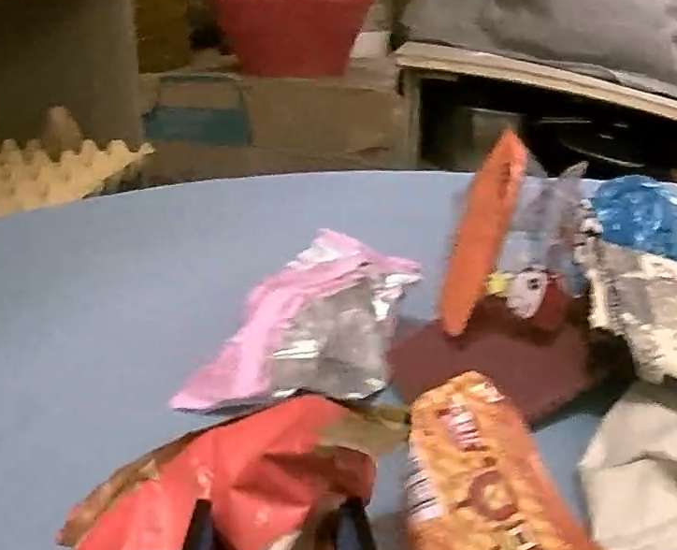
How far from the camera would you say point (x=303, y=224) is?
1: 380 millimeters
2: 193 millimeters
3: 50 millimeters
4: 98 millimeters
1
How far from the camera would you say point (x=223, y=445) is?
1: 102 millimeters
2: 143 millimeters
3: 201 millimeters
4: 282 millimeters
1
How far from the camera would you say point (x=239, y=297) is?
1: 306 millimeters
2: 438 millimeters
3: 627 millimeters
4: 898 millimeters
1
How far from the camera would you say point (x=135, y=186) is?
1: 368 millimeters
2: 2919 millimeters
3: 734 millimeters
4: 1464 millimeters
3
How far from the camera would you say point (x=528, y=420) is?
1: 217 millimeters
2: 640 millimeters
3: 372 millimeters
1
How far from the camera would you say point (x=409, y=82) is?
1: 1615 millimeters
2: 3325 millimeters
3: 785 millimeters
3
How far back from the lens is point (x=384, y=198)?
1: 837 millimeters
2: 424 millimeters
3: 1651 millimeters
4: 215 millimeters
2
